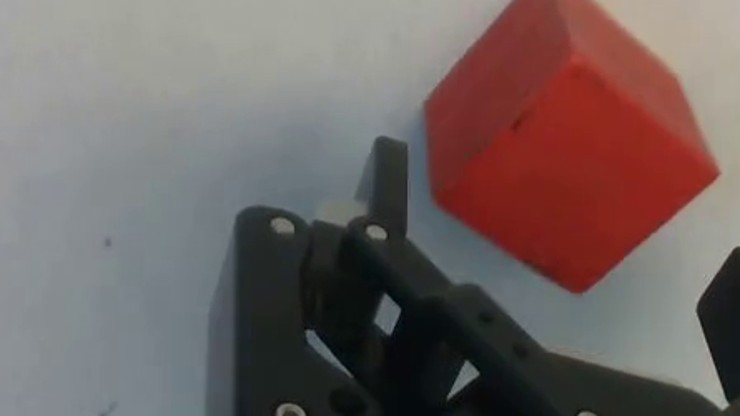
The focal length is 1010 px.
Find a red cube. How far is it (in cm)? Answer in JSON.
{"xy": [567, 148], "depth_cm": 22.7}
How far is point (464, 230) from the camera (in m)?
0.305
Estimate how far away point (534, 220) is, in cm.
24.0
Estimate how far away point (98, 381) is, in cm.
33.9
